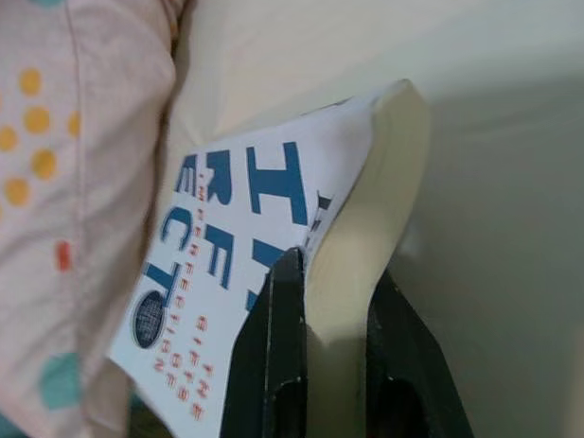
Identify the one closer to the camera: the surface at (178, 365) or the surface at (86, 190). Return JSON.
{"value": "surface at (178, 365)"}
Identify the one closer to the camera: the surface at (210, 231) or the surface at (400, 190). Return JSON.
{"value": "surface at (400, 190)"}
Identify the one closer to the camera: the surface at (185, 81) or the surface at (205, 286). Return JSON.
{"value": "surface at (205, 286)"}
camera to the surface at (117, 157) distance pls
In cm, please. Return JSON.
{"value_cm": 24.9}
